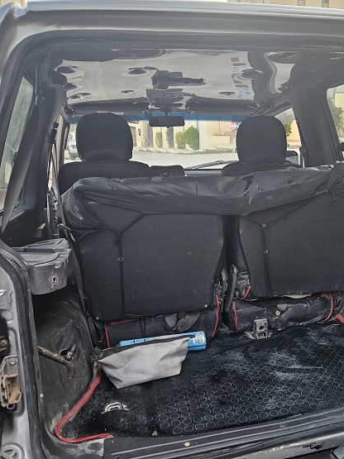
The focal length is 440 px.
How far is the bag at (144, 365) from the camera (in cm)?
150.8
